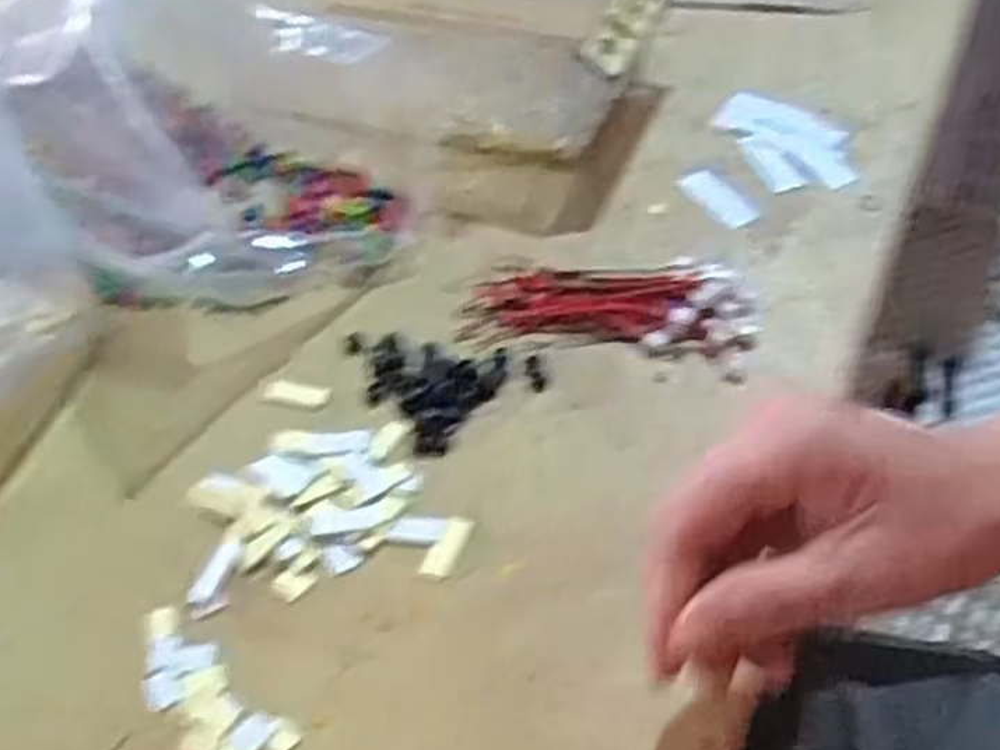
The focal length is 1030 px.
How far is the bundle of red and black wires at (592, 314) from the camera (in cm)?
47.8
